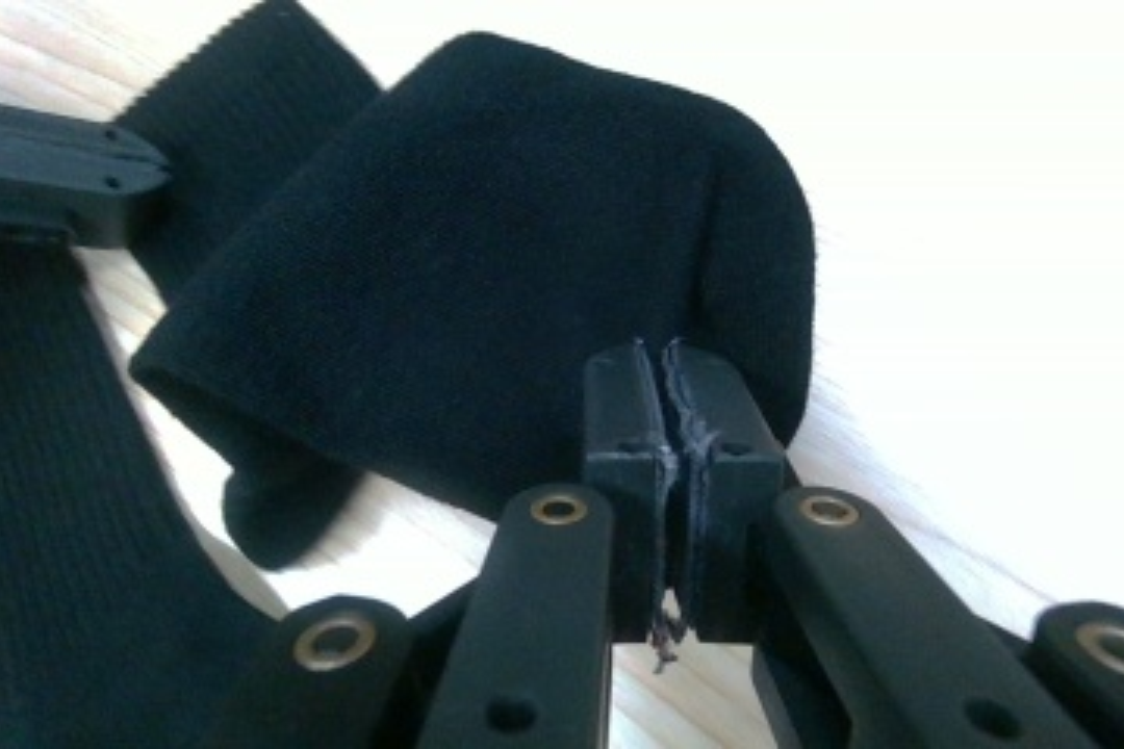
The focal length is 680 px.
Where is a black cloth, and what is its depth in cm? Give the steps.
Location: (547, 210)
Edges: (132, 367), (799, 192)
Size in the image = √((799 − 132)² + (367 − 192)²) = 690 px
True size ≈ 11.4 cm
Distance from the camera = focal length × true size / size in the image = 680 × 11.4 / 690 = 11.2 cm
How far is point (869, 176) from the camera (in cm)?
15.0
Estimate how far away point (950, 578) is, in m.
0.125
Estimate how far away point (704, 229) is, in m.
0.115
